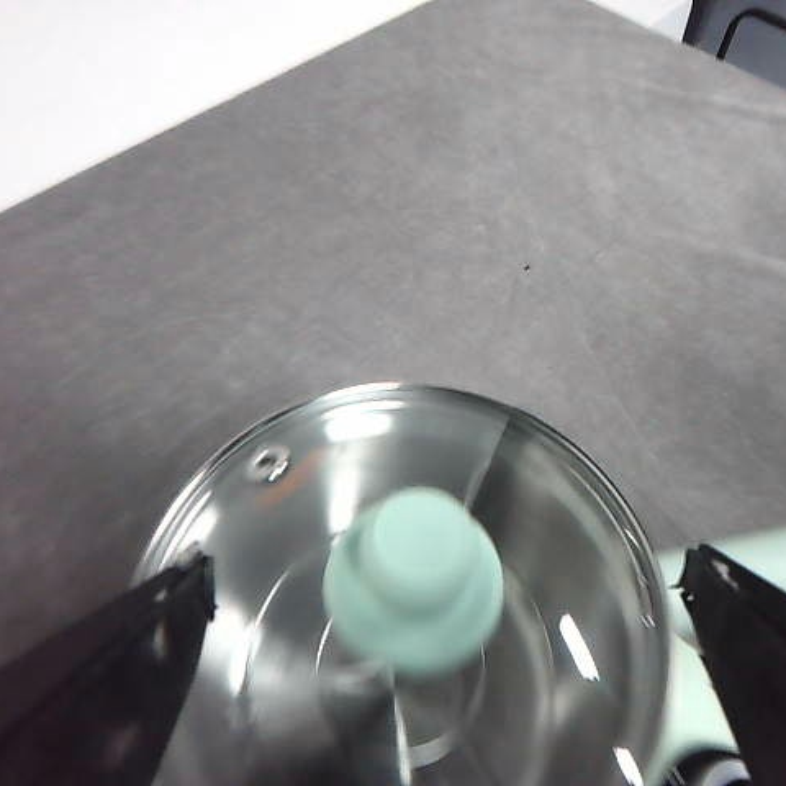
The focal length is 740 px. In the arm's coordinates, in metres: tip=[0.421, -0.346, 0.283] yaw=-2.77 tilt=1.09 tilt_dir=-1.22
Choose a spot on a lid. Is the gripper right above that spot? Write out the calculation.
Lid: pixel (408, 573)
Going straight down, the gripper lands at: (435, 769)
Gap right in the image ≈ -0.008 m
Gap up in the image ≈ 0.031 m
Image right, in the arm's axes = (cos(yaw), sin(yaw)) = (cos(-2.77), sin(-2.77)) = (-0.932, -0.363)
Image up, in the arm's axes = (-sin(yaw), cos(yaw)) = (0.363, -0.932)
Move = gap right × image right + gap up × image up = -0.008 × (-0.932, -0.363) + 0.031 × (0.363, -0.932) = (0.019, -0.026) m
Goal = tip + move = (0.421, -0.346) + (0.019, -0.026) = (0.440, -0.372) m
Length of the move = √(0.019² + (-0.026)²) = 0.032 m
Lined up (within 0.02 m)? 0.032 ≥ 0.02, so no
